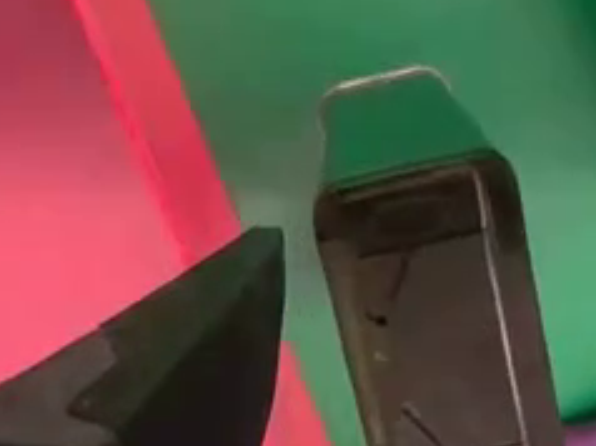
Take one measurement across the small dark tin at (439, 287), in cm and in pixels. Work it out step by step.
True size ~ 3.0 cm
Opposite edges: (334, 310), (533, 267)
Size in the image = sqrt((533 - 334)**2 + (310 - 267)**2) = 204 px
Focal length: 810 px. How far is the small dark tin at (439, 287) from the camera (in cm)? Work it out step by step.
Depth = focal length * true size / size in the image = 810 * 3.0 / 204 = 11.9 cm
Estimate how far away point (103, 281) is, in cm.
20.1
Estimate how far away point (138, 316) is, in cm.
7.7
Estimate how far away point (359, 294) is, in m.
0.117
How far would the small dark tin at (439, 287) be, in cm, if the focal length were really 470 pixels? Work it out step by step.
Depth = focal length * true size / size in the image = 470 * 3.0 / 204 = 6.9 cm
